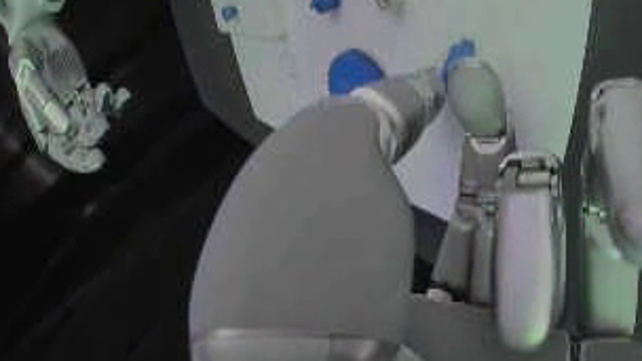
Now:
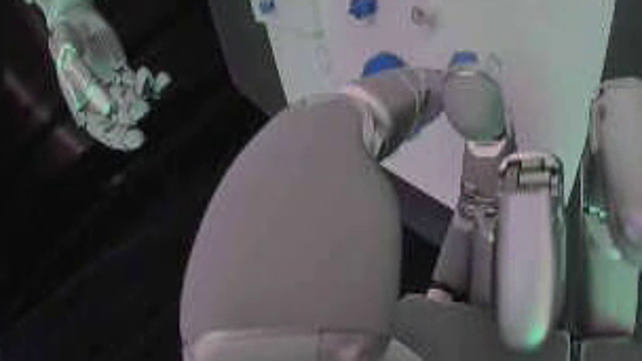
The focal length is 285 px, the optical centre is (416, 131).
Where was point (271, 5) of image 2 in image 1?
[234, 11]
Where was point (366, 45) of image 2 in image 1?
[331, 43]
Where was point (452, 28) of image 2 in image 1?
[421, 14]
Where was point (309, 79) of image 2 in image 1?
[275, 86]
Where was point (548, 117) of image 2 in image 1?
[529, 101]
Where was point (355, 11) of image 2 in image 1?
[318, 6]
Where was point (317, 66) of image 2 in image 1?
[282, 72]
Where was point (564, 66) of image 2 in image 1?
[545, 43]
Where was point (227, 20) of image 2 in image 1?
[192, 33]
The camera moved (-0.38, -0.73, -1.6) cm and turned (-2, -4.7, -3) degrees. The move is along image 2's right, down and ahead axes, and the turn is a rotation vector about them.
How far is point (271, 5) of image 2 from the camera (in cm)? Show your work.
Match in image 1: (234, 11)
Lens distortion: too large to triangulate
Depth ≈ 26.0 cm
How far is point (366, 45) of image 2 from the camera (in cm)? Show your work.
Match in image 1: (331, 43)
Lens distortion: too large to triangulate
Depth ≈ 22.0 cm
